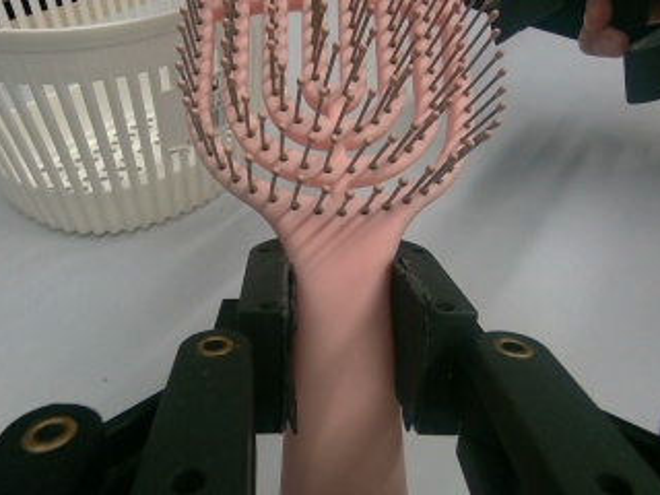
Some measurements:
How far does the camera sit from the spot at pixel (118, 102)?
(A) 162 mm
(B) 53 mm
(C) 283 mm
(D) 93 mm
A
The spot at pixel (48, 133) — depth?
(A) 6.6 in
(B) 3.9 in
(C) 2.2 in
A
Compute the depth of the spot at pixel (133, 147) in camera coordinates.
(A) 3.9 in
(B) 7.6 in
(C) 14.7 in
B
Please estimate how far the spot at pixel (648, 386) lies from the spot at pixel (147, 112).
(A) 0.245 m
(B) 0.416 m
A
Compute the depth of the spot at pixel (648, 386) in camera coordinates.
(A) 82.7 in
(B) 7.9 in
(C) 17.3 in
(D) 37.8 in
B
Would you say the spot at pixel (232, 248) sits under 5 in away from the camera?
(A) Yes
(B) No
B
